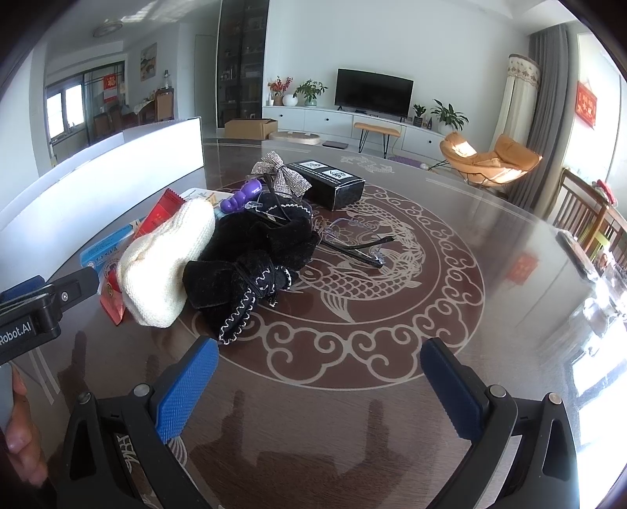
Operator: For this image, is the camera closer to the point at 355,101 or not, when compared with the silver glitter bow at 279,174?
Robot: No
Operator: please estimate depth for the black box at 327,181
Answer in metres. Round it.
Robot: Looks like 0.3 m.
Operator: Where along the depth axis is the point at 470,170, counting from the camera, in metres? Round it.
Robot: Somewhere near 1.4 m.
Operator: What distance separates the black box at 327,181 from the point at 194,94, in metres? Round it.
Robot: My estimate is 4.9 m.
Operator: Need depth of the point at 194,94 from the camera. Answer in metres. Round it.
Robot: Roughly 3.2 m.
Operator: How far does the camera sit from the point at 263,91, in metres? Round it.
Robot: I'd say 2.5 m.
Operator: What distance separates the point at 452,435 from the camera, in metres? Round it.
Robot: It's 0.1 m away.
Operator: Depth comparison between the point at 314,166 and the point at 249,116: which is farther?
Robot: The point at 249,116 is farther.
